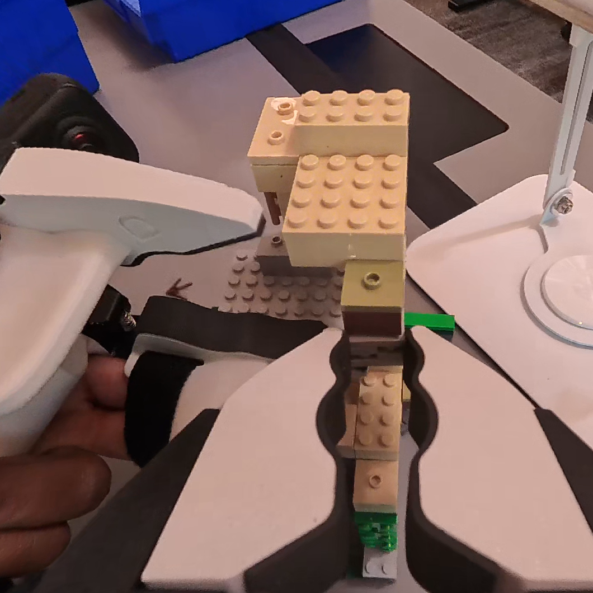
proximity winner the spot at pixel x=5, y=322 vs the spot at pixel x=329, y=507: the spot at pixel x=329, y=507
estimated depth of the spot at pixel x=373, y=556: 19.5 centimeters
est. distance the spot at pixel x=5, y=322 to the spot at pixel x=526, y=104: 47.0 centimeters
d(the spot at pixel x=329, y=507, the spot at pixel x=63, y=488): 10.8 centimeters
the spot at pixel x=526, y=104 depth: 43.0 centimeters
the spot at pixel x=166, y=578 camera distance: 6.3 centimeters
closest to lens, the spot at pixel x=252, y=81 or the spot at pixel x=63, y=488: the spot at pixel x=63, y=488
